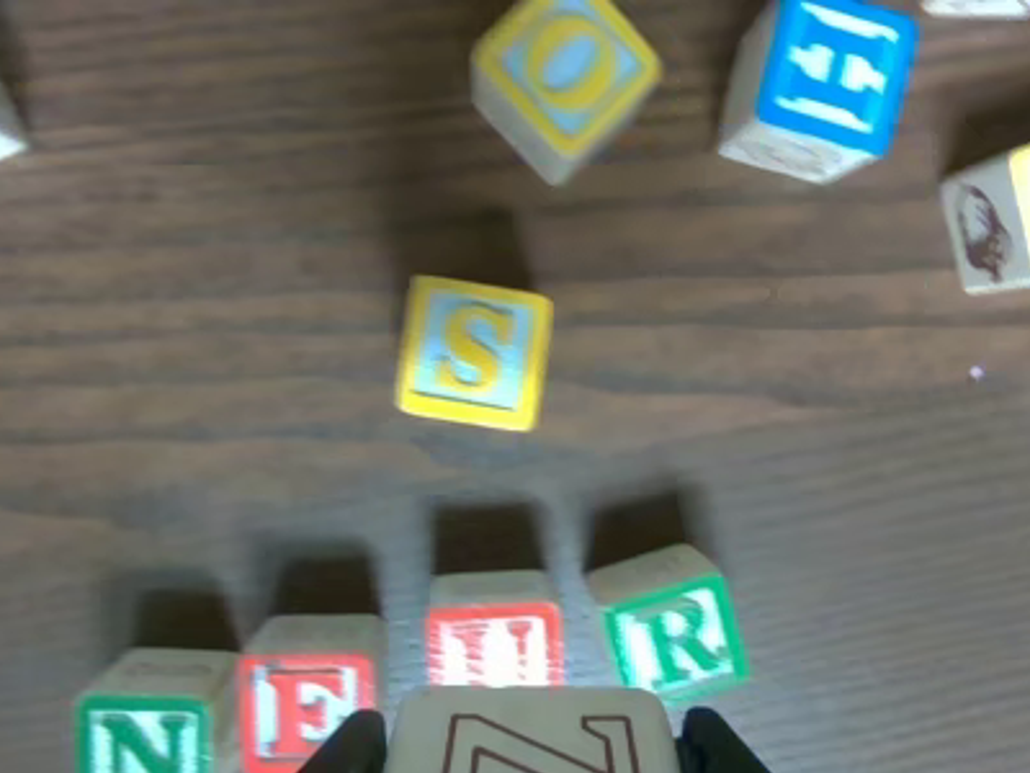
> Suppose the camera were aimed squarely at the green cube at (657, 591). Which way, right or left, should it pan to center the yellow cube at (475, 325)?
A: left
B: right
A
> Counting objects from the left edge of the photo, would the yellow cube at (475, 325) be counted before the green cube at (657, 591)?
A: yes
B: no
A
